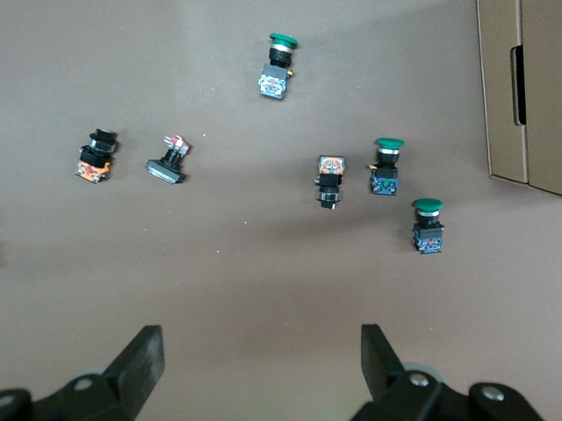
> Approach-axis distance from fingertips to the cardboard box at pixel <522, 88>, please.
0.243 metres along the approach axis.
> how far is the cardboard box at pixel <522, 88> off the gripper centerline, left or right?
Looks like 0.289 metres right.
